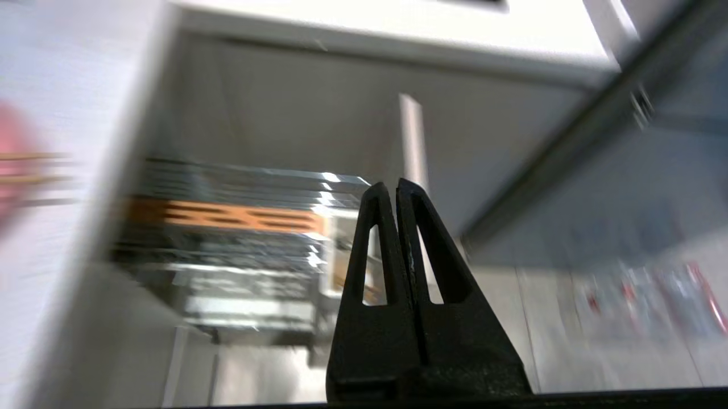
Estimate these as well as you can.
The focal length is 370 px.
Need to know if the blurred rack at pixel (227, 238) is further from the camera than point (166, 40). True or false? -> True.
I'd like the distance from the camera to point (373, 86). Round it. -> 64 cm.
Report the depth value at point (621, 299). Round it. -> 112 cm.
what depth is point (46, 381) at
Round it. -> 31 cm.
Point (402, 114) closer than point (24, 223)? True or false? -> False.
Is the separation between point (47, 177) and the camera under 60 cm? True or false? -> True.
What's the 3D distance the blurred rack at pixel (227, 238) to point (46, 381)? Round it. -> 39 cm.
